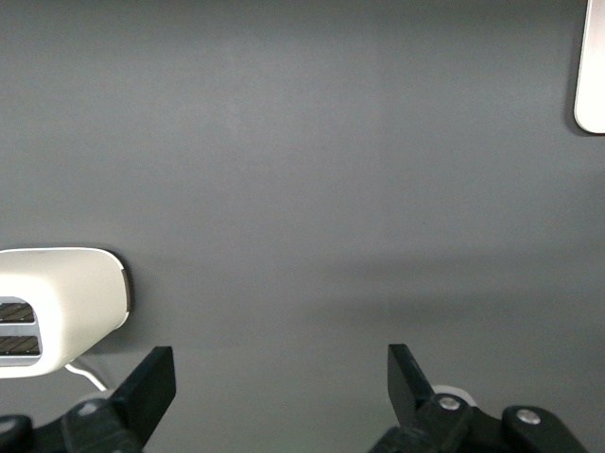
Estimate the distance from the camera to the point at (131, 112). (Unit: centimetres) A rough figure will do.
Approximately 54 cm
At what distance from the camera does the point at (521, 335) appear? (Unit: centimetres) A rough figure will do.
Approximately 57 cm
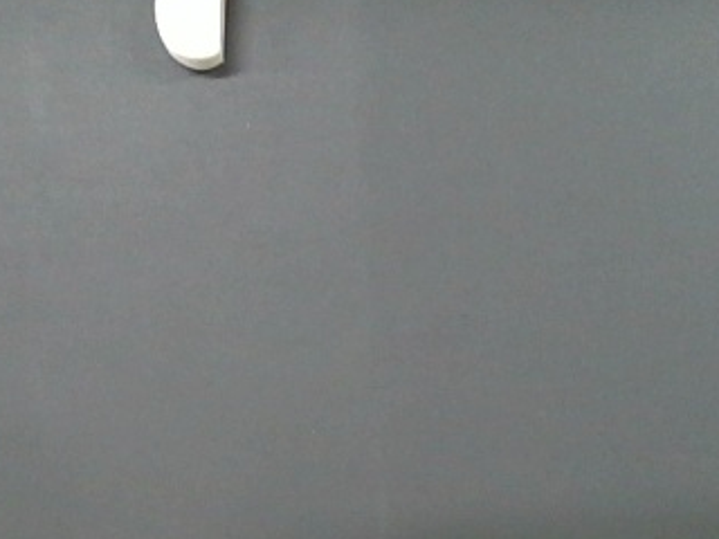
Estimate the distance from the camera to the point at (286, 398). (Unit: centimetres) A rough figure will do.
Approximately 58 cm
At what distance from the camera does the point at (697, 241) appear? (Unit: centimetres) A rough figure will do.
Approximately 60 cm
